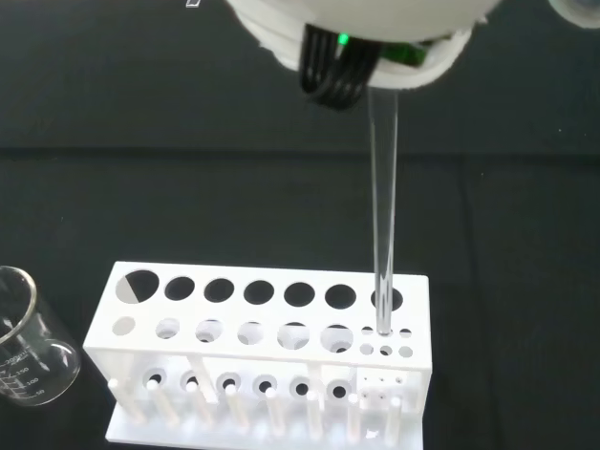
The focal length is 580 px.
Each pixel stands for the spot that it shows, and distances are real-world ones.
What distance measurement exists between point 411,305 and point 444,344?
96 millimetres

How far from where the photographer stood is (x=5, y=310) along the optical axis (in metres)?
0.457

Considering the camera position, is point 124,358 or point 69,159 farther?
point 69,159

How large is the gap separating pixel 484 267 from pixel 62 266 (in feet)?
1.269

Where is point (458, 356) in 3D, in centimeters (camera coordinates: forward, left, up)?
(46.7, -12.6, -10.5)

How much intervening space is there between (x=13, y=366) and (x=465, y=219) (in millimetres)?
400

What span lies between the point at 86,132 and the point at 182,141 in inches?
4.55

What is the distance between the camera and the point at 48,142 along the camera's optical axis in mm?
664

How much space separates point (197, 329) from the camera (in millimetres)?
401

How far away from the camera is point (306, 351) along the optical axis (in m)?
0.381

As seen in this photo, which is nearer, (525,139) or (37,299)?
(37,299)

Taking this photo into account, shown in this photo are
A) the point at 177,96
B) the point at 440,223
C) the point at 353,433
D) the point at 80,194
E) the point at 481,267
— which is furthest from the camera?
the point at 177,96

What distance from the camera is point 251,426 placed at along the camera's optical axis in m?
0.437

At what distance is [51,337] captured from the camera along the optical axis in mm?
438

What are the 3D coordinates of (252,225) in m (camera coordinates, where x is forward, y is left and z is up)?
(0.568, 0.046, -0.001)

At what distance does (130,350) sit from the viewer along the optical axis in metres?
0.393

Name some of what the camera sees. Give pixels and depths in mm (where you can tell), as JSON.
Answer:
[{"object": "empty clear beaker", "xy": [20, 339]}, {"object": "white test tube rack", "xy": [265, 320], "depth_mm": 397}, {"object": "glass rod", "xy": [383, 204]}]

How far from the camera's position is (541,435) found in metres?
0.423
